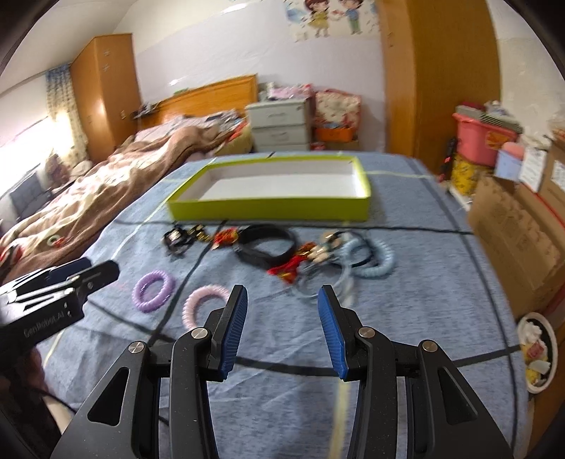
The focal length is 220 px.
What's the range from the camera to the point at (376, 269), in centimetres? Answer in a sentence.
From the lens, the point at (376, 269) is about 18.2 centimetres away.
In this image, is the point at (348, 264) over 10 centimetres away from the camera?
yes
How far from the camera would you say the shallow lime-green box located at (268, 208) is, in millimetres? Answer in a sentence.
The camera is separated from the shallow lime-green box located at (268, 208) by 260 millimetres.
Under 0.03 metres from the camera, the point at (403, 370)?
no
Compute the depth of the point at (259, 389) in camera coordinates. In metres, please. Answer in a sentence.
From the lens, the point at (259, 389) is about 0.118 metres away.
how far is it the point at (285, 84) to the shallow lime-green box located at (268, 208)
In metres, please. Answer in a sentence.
As the crow flies, the point at (285, 84) to the shallow lime-green box located at (268, 208) is 1.741 metres.
